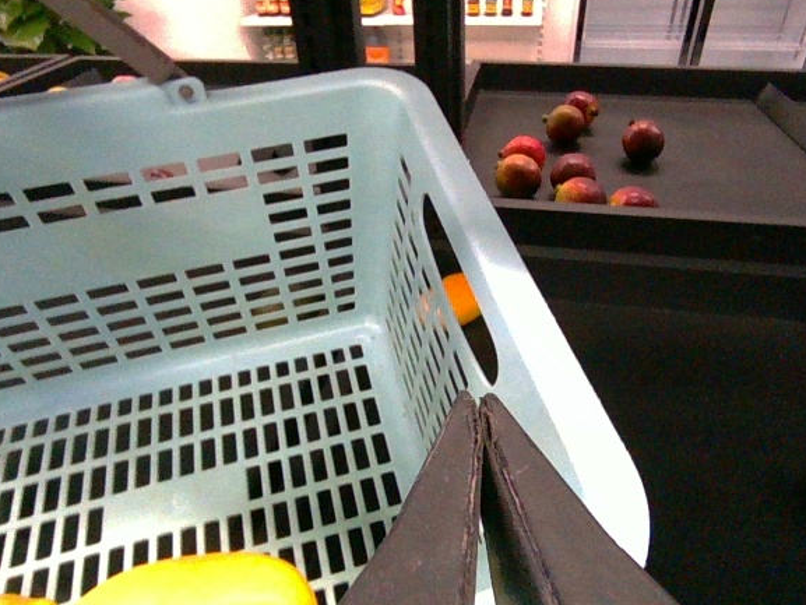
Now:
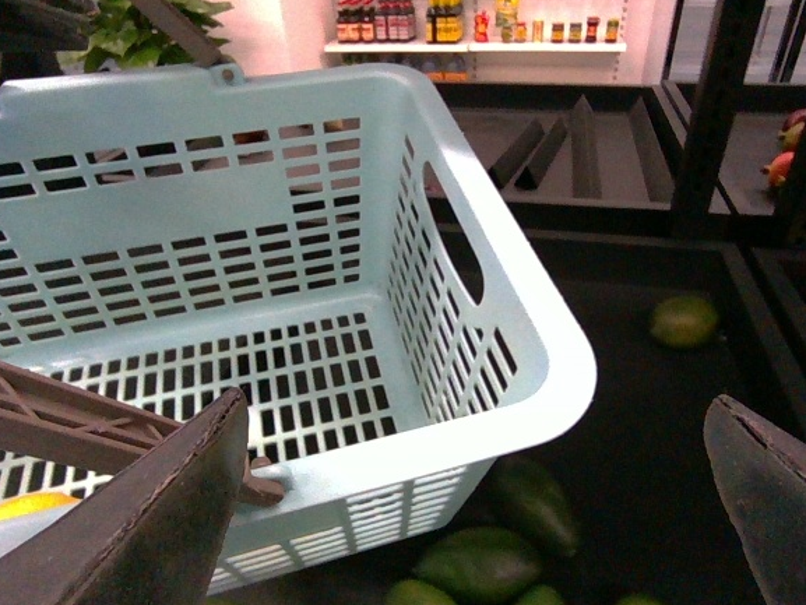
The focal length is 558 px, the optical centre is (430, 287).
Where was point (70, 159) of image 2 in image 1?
[6, 198]
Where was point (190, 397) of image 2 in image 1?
[168, 452]
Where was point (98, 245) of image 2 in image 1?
[52, 288]
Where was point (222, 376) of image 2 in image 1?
[204, 426]
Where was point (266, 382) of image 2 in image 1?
[252, 432]
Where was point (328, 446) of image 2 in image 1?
[323, 512]
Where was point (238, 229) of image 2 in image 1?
[213, 263]
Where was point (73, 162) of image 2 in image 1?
[10, 201]
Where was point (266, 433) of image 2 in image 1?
[252, 496]
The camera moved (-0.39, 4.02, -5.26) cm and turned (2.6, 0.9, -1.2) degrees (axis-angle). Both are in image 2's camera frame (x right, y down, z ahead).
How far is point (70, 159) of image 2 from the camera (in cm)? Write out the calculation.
Match in image 1: (6, 198)
Lens distortion: small
Corrected for the turn = (6, 198) rotated by (-2.6, -0.9, 1.2) degrees = (-3, 214)
Disparity in x = -3 − 70 = -73 px
Pixels from centre = -3 − 430 = -433 px
Depth = (focal length × move right − pixels from centre × move ahead) / disparity = (558 × (-0.39) − (-433) × (-5.26)) / (-73) = (-217.62 − 2277.58) / (-73) = -2495.2 / (-73) = 34.2 cm
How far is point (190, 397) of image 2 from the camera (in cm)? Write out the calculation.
Match in image 1: (168, 452)
Lens distortion: small
Corrected for the turn = (168, 452) rotated by (-2.6, -0.9, 1.2) degrees = (150, 476)
Disparity in y = 476 − 397 = 79 px
Pixels from centre = 476 − 287 = 189 px
Depth = (focal length × move down − pixels from centre × move ahead) / disparity = (558 × 4.02 − 189 × (-5.26)) / 79 = (2243.16 − (-994.14)) / 79 = 3237.3 / 79 = 41.0 cm
